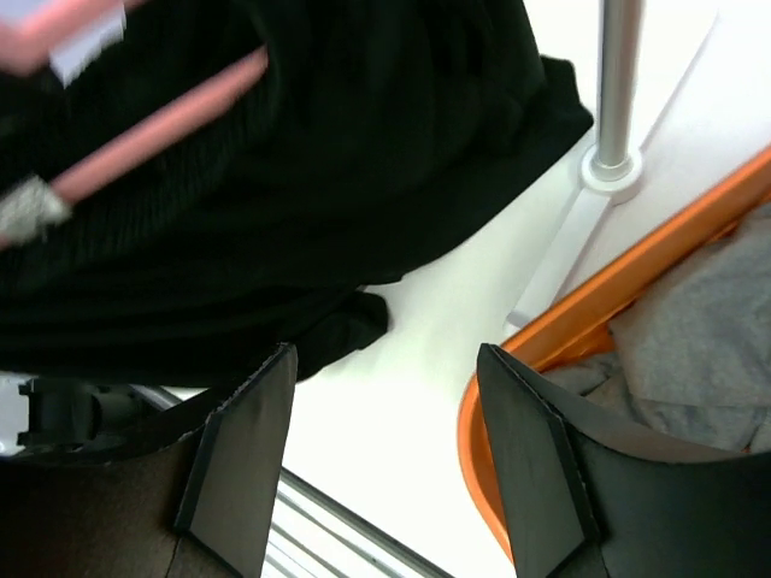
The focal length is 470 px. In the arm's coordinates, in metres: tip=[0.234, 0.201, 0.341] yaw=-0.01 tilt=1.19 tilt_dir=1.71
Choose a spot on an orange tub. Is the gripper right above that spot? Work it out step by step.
Orange tub: pixel (624, 277)
Spot straight below the gripper: (511, 409)
Error right in the image ≈ 0.095 m
Error up in the image ≈ 0.075 m
Image right, in the arm's axes = (cos(yaw), sin(yaw)) = (cos(-0.01), sin(-0.01)) = (1.000, -0.010)
Image up, in the arm's axes = (-sin(yaw), cos(yaw)) = (0.010, 1.000)
Move = error right * image right + error up * image up = 0.095 * (1.000, -0.010) + 0.075 * (0.010, 1.000) = (0.096, 0.074) m
New position = tip + move = (0.234, 0.201) + (0.096, 0.074) = (0.330, 0.275) m
Length of the move = sqrt(0.096^2 + 0.074^2) = 0.121 m
Lined up (within 0.02 m)? 0.121 >= 0.02, so no
